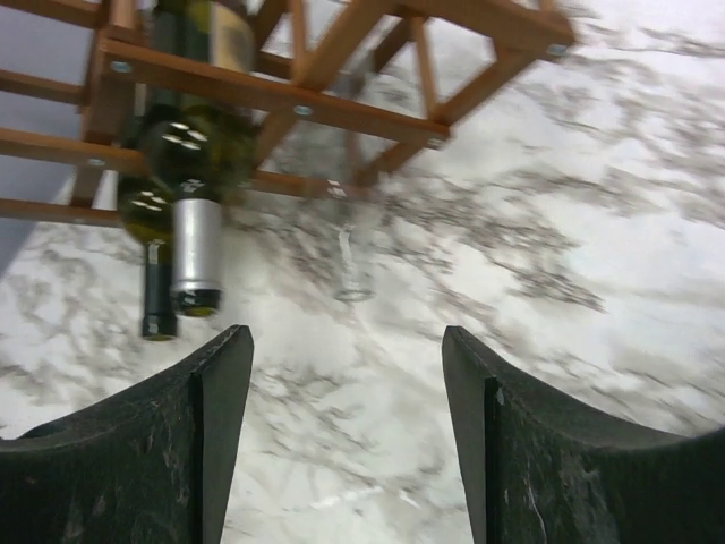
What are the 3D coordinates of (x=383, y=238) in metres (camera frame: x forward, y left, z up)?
(0.440, -0.019, 0.030)

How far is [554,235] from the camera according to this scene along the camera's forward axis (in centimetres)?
40.5

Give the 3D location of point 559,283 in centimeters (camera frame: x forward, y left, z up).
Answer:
(39.2, -15.8, -1.0)

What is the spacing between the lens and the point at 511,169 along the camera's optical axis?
0.430 metres

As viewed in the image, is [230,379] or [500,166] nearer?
[230,379]

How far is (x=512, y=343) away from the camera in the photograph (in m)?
0.388

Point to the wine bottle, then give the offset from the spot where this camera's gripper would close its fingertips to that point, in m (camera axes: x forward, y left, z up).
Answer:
(189, 159), offset (0.161, 0.105, 0.091)

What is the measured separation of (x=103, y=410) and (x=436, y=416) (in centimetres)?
33.1

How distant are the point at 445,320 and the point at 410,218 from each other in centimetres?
9.7

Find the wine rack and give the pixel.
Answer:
(484, 20)

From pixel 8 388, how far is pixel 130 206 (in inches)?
10.43

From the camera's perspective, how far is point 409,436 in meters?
0.387

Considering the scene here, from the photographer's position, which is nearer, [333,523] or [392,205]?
[333,523]

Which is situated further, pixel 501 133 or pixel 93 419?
pixel 501 133

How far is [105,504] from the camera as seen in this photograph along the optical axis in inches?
2.58

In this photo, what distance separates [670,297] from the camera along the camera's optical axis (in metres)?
0.370

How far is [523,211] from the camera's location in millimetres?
416

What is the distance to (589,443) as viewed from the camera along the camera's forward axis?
0.060 metres

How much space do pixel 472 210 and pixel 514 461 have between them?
0.366 m
